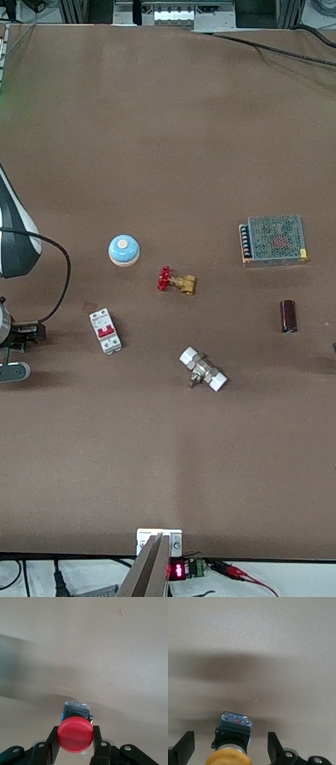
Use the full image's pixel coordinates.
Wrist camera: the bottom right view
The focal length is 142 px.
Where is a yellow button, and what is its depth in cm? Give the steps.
Location: (230, 763)
Opposite edges: (206, 760), (250, 760)
Size in the image = 250 - 206 = 44 px
Real size ≈ 3.4 cm
Distance = focal length · real size / size in the image = 142 · 3.4 / 44 = 11.0 cm
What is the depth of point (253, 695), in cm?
17.5
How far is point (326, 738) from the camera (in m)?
0.19
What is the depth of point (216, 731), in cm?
14.4
